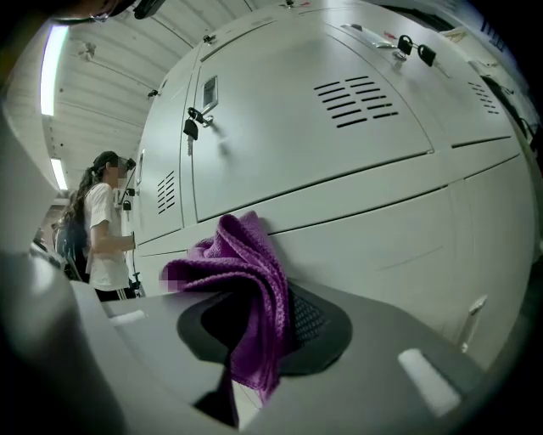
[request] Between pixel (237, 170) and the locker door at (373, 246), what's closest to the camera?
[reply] locker door at (373, 246)
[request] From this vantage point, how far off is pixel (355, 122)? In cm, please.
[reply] 8.3
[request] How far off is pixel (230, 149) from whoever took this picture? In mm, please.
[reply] 130
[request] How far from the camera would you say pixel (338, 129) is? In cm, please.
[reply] 8.9
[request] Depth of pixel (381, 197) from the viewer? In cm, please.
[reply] 7.8
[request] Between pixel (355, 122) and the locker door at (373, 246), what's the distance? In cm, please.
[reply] 10.3
